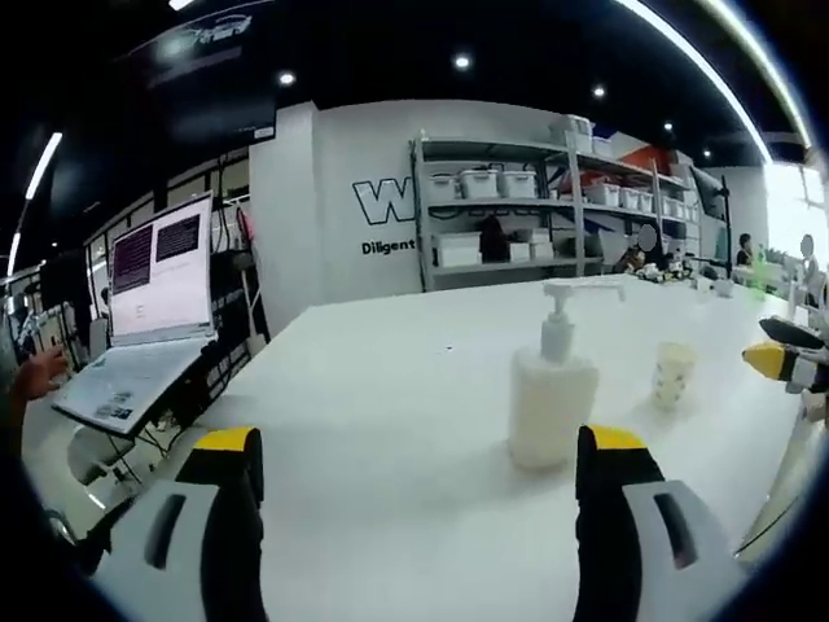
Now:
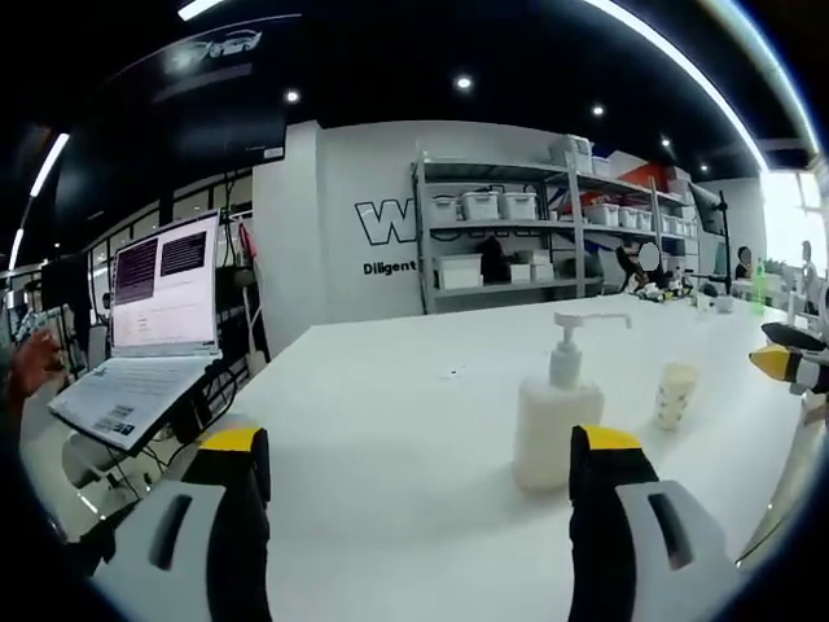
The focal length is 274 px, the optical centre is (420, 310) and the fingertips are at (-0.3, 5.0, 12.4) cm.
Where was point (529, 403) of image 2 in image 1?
[521, 377]
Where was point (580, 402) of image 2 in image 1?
[574, 377]
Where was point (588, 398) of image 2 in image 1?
[582, 373]
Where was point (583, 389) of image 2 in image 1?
[576, 364]
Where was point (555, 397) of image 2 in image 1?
[548, 371]
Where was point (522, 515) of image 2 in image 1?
[517, 493]
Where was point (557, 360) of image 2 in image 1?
[549, 332]
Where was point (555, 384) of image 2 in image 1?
[547, 357]
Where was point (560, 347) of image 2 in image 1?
[551, 319]
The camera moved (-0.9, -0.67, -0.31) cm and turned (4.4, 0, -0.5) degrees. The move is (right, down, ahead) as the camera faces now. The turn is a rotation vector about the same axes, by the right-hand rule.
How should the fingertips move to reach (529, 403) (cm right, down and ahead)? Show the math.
In image 1: (521, 377)
Lens distortion: small
Corrected for the turn = (521, 377) rotated by (-4.4, 0, 0.5) degrees = (523, 401)
Parallax in x = 523 - 529 = -6 px, too small to triangulate
Estimated depth ~ 22.5 cm
Right of the camera ~ 9.9 cm
Down from the camera ~ 8.5 cm
Offset = (right, down, depth) - fingertips = (9.9, 8.5, 22.5) - (-0.3, 5.0, 12.4) = (10.2, 3.5, 10.1) cm
Between the fingers? no
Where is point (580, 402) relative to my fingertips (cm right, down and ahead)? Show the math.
In image 1: (574, 377)
Lens distortion: too large to triangulate
Estimated depth ~ 20.8 cm
Right of the camera ~ 14.6 cm
Down from the camera ~ 8.4 cm
Offset = (right, down, depth) - fingertips = (14.6, 8.4, 20.8) - (-0.3, 5.0, 12.4) = (14.9, 3.4, 8.4) cm
Between the fingers? no
